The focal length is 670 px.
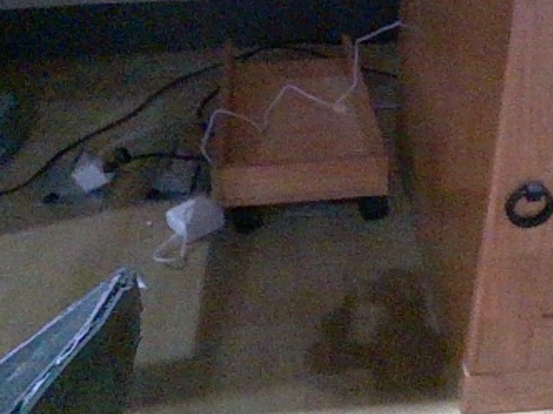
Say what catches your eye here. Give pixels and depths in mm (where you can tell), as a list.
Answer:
- low wheeled wooden stand (302, 142)
- white adapter (195, 220): 1056 mm

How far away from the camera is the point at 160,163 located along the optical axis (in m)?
1.27

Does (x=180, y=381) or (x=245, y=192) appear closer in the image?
(x=180, y=381)

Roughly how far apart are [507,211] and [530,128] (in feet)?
0.26

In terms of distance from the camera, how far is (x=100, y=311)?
0.09m

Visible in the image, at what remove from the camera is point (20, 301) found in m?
0.97

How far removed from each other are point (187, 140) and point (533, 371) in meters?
0.88

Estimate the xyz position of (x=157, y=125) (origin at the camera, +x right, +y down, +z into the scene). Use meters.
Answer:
(-0.244, -0.171, 1.401)

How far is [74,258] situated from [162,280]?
0.18m

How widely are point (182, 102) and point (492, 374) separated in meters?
1.02

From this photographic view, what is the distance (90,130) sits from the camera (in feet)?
4.59

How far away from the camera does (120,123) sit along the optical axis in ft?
4.63

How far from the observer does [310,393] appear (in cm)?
76.9

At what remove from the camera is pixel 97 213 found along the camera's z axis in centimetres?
114.9

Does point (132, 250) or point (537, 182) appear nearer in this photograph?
point (537, 182)

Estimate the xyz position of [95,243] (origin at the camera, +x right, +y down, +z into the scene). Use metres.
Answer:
(-0.278, 0.055, 1.077)

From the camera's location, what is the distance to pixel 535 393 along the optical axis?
0.65 m

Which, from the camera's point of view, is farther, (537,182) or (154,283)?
(154,283)
